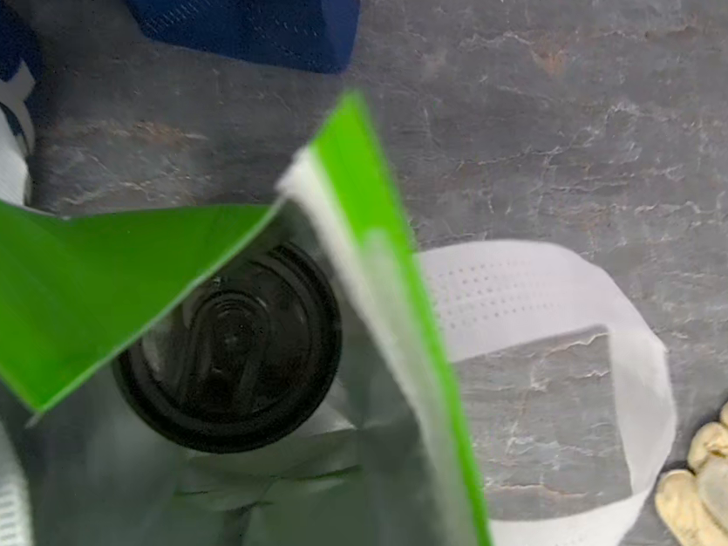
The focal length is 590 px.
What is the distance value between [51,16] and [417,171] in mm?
221

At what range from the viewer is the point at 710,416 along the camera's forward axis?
1.201 feet

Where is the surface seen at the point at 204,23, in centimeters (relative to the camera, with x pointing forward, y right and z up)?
(35.8, -8.3, 12.8)

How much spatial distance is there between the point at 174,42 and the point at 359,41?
106mm

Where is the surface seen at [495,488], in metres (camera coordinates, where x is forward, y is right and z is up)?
(0.368, 0.087, -0.132)

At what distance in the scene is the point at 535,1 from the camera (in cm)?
38.0

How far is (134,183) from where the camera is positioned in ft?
1.250

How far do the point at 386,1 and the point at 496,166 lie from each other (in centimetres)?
11.7

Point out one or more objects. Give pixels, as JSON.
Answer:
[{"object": "black lid", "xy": [227, 346]}]

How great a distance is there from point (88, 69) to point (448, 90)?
21.0 cm

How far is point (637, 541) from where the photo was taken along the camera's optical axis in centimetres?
36.5

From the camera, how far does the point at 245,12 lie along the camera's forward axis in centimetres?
33.9

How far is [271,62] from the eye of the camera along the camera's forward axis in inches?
14.79

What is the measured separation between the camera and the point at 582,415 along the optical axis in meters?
0.369

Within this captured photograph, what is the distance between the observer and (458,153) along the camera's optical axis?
1.237 ft
